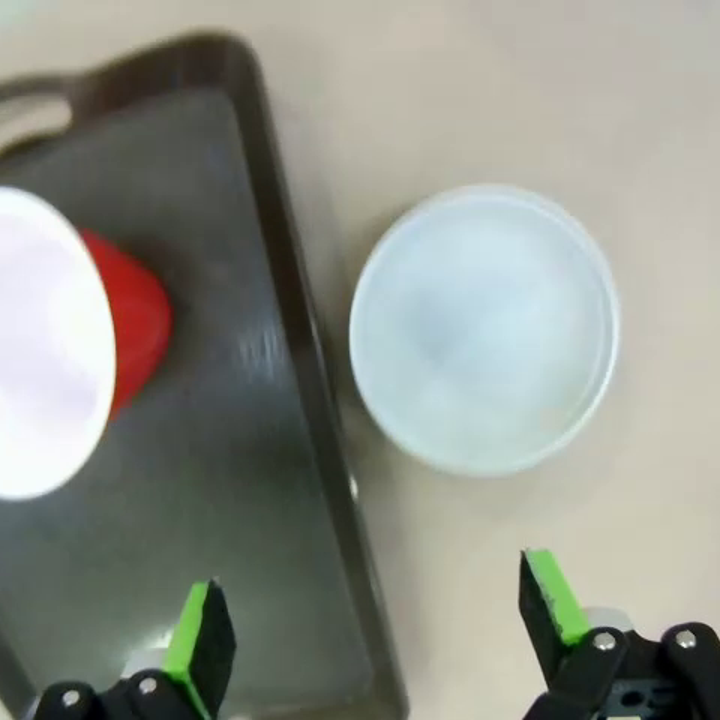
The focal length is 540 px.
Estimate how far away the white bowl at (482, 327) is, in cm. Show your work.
True size: about 13.9 cm
Edges: (484, 186), (484, 476)
Size in the image = 476 - 186 = 290 px
Distance from the camera = focal length * true size / size in the image = 540 * 13.9 / 290 = 25.9 cm
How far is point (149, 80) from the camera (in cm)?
22.8
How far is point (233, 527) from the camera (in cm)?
27.7
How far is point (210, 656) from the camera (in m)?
0.123
